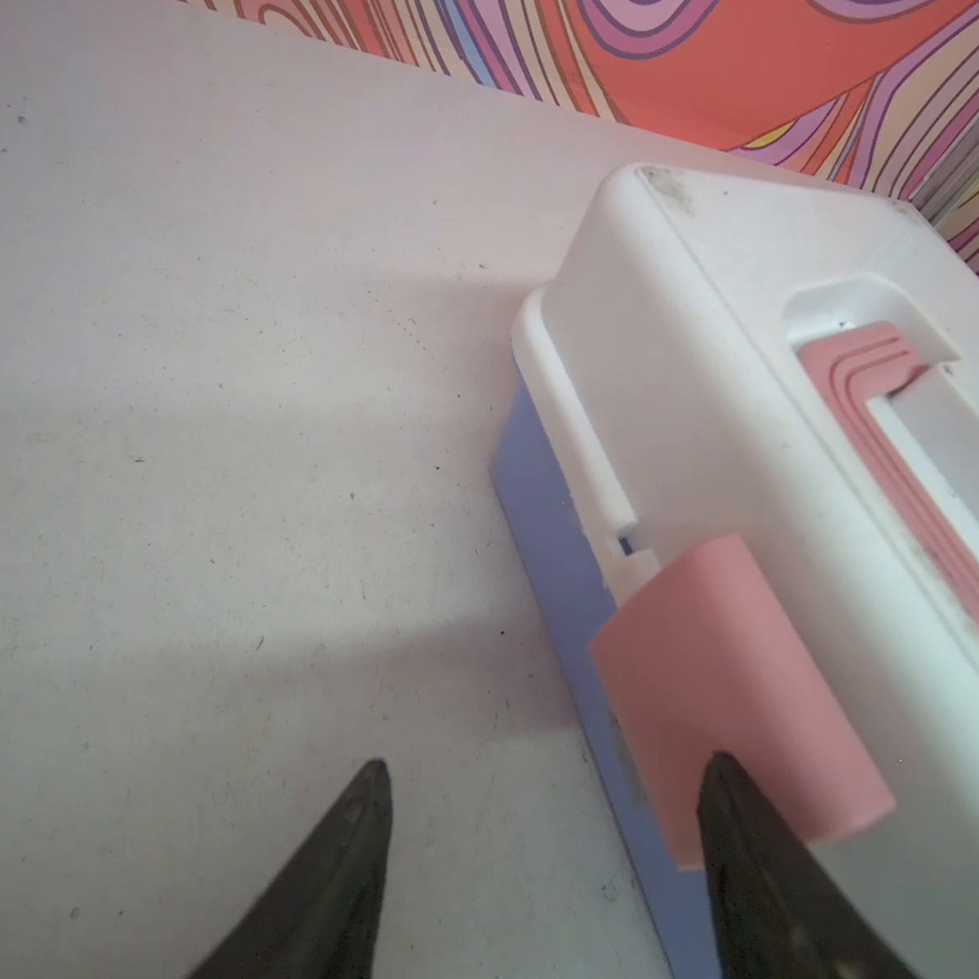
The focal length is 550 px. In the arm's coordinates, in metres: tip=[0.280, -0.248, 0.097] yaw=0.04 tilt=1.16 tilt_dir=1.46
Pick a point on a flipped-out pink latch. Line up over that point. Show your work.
Flipped-out pink latch: at (710, 675)
Where the gripper would land: (439, 855)
Error right in the picture ~ 0.024 m
Error up in the picture ~ 0.016 m
Picture right, in the arm's axes = (cos(yaw), sin(yaw)) = (cos(0.04), sin(0.04)) = (0.999, 0.040)
Picture up, in the arm's axes = (-sin(yaw), cos(yaw)) = (-0.040, 0.999)
Move = error right * picture right + error up * picture up = 0.024 * (0.999, 0.040) + 0.016 * (-0.040, 0.999) = (0.023, 0.017) m
Target = tip + move = (0.280, -0.248) + (0.023, 0.017) = (0.303, -0.231) m
Length of the move = sqrt(0.023**2 + 0.017**2) = 0.029 m
Already lined up (within 0.02 m)? 0.029 >= 0.02, so no
